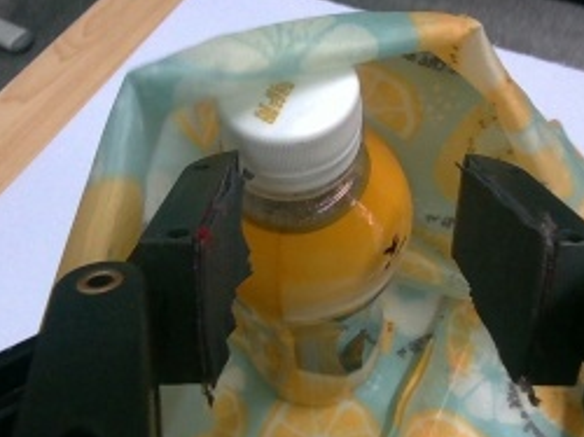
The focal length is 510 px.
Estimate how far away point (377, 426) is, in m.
0.211
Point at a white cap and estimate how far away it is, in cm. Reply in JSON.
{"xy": [290, 125], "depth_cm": 9.7}
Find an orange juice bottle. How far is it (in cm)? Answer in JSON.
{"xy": [325, 206], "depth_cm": 10.7}
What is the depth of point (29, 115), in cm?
35.3
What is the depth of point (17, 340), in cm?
24.6
